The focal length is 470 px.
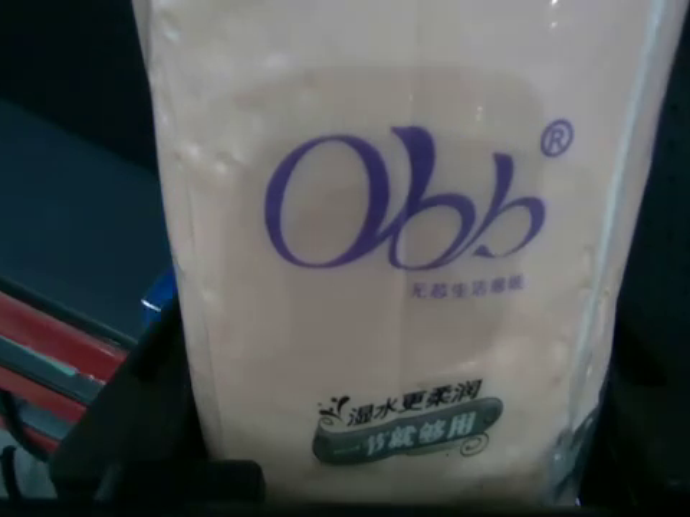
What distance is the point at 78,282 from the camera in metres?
0.343

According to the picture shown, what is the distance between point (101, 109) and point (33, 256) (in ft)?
0.428

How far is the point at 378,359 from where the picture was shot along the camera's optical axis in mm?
68

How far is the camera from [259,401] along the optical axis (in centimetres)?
7.2

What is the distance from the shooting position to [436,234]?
62mm

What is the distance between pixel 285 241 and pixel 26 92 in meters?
0.435

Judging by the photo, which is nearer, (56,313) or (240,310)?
(240,310)

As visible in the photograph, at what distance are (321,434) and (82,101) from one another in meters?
0.407

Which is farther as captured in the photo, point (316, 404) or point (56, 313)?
point (56, 313)

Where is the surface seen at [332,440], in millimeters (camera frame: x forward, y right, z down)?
(73, -2, 28)

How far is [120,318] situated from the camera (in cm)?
33.9

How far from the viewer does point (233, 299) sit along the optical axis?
66mm

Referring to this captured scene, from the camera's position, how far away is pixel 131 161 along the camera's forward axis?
15.83 inches

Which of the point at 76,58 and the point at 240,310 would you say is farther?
the point at 76,58

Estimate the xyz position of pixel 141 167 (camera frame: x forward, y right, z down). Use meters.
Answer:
(0.403, -0.173, -0.078)

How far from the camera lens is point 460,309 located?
6.6 cm

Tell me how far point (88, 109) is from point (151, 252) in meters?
0.132

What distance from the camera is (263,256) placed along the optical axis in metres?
0.063

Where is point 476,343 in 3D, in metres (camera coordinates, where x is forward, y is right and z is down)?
(0.068, 0.019, 0.012)

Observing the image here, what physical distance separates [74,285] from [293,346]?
1.088 feet
